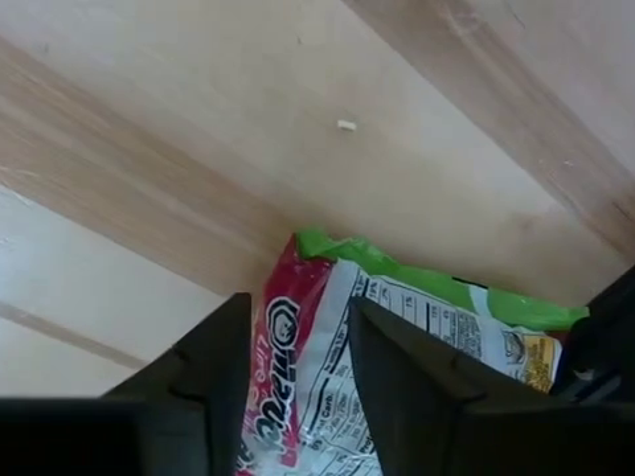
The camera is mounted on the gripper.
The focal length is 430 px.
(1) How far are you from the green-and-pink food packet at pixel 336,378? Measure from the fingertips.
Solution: The fingertips are 2.4cm from the green-and-pink food packet at pixel 336,378.
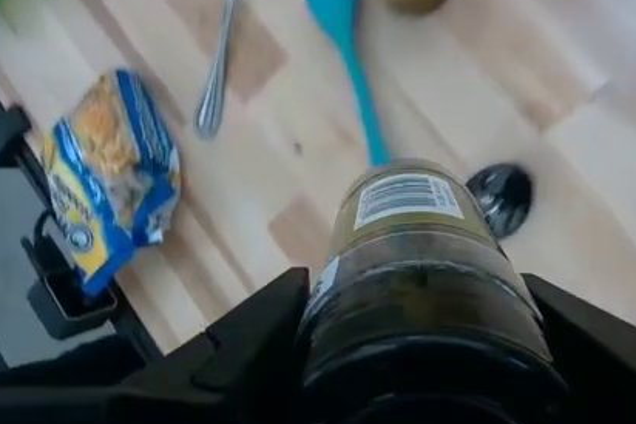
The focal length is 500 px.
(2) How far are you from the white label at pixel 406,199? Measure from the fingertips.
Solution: The fingertips are 2.0cm from the white label at pixel 406,199.
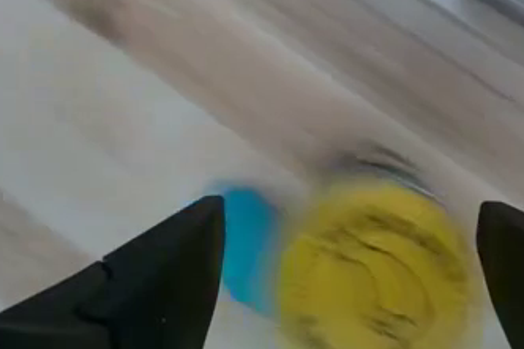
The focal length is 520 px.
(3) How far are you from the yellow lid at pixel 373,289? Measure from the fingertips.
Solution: The fingertips are 1.6cm from the yellow lid at pixel 373,289.
